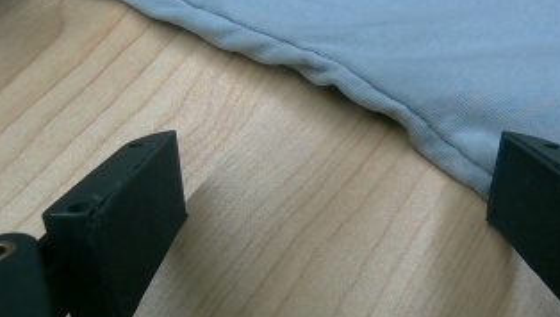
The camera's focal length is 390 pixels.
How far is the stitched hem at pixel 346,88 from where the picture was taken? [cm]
11.2 centimeters
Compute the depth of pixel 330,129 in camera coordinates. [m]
0.113 meters
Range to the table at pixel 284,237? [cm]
10.0 centimeters
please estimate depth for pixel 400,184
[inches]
4.1 inches
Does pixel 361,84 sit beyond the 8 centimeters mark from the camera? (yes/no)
yes
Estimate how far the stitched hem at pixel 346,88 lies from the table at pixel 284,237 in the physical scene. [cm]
4.6 centimeters
